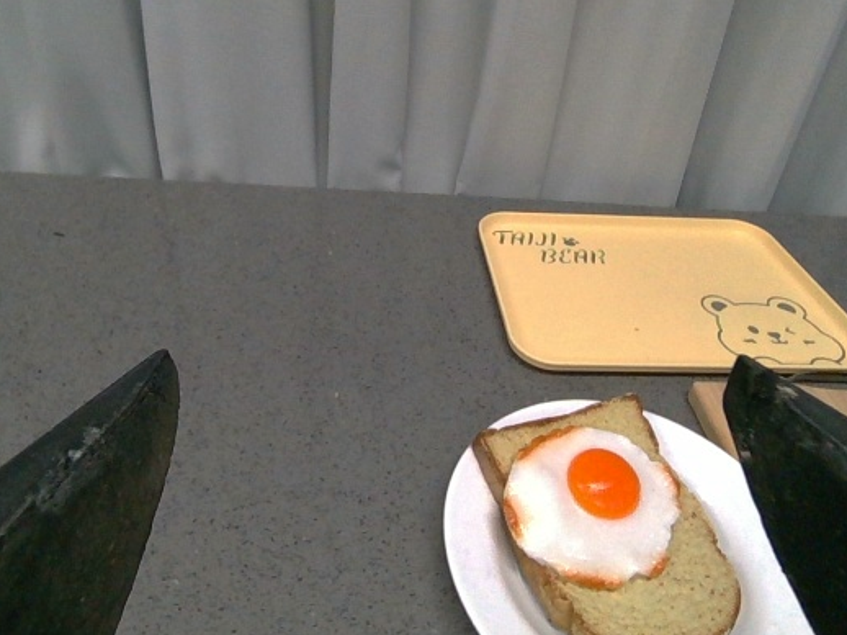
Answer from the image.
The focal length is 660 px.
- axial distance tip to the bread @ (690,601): 114 mm
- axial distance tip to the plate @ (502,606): 117 mm
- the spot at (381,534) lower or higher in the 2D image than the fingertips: lower
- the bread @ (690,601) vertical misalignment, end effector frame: 238 mm down
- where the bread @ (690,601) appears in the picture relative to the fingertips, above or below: below
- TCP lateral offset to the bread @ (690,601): 142 mm to the right
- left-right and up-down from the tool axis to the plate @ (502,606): 50 mm to the right, 246 mm down
